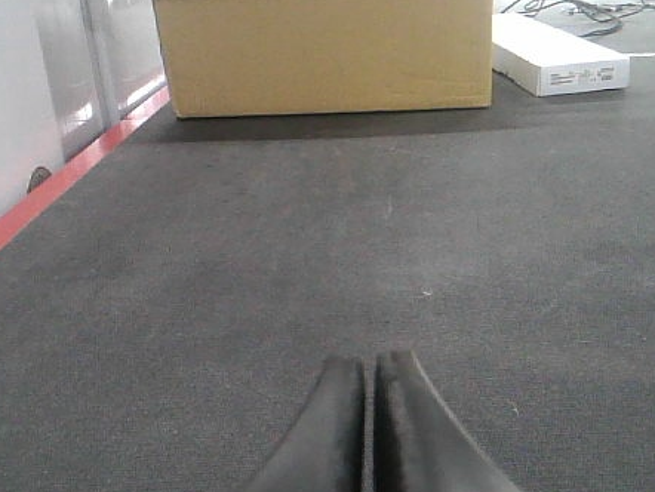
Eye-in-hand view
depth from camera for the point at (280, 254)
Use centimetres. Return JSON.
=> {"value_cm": 60.2}
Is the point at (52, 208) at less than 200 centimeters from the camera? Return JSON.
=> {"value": true}
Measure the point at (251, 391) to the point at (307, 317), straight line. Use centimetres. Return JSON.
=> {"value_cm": 8.7}
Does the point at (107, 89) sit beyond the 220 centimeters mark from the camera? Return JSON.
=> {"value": false}
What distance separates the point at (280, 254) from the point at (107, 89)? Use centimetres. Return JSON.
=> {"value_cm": 62.7}
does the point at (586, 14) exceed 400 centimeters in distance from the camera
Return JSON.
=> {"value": false}
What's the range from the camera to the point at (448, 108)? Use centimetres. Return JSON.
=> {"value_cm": 100.1}
